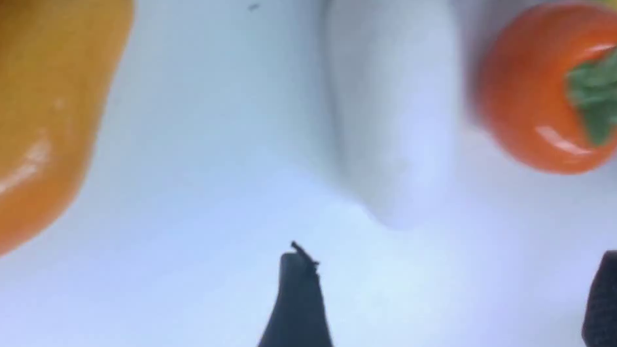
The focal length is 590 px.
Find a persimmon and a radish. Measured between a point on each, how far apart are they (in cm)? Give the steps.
Persimmon: at (561, 105), depth: about 27.2 cm
Radish: at (392, 26), depth: about 23.8 cm
Offset in the image plane: about 9.1 cm
Depth offset = 27.2 - 23.8 = 3.4 cm
Straight-line distance = sqrt(offset in the image plane^2 + depth offset^2) = sqrt(9.1^2 + 3.4^2) = 9.7 cm
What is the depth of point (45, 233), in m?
0.25
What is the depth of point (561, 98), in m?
0.27
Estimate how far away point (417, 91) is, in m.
0.24
